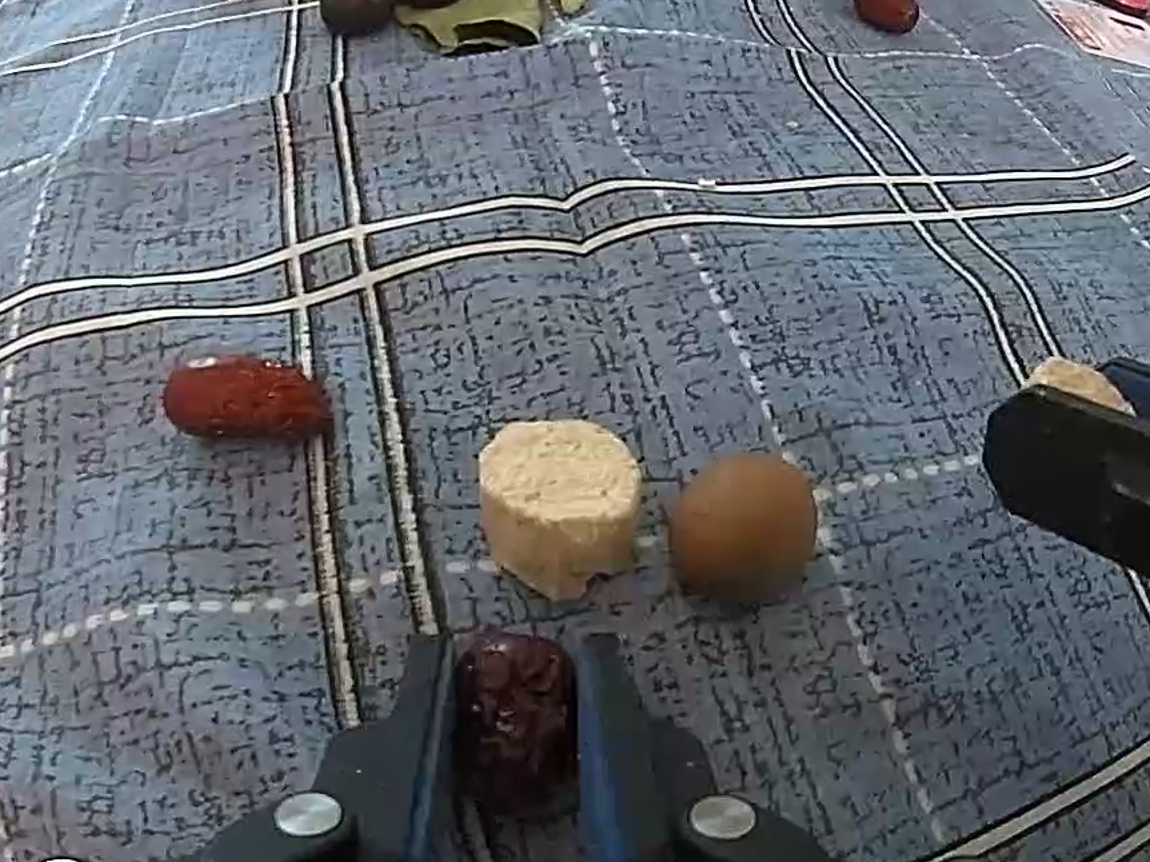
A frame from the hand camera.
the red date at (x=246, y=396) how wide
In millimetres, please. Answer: Approximately 16 mm.
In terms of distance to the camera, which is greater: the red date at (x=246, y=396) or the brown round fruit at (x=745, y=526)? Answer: The red date, by depth.
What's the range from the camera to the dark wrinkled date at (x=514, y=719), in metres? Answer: Looks like 0.109 m.
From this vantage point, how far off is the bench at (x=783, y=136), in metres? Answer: About 0.202 m.
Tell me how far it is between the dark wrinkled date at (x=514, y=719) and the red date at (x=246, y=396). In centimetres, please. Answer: roughly 7.6 cm
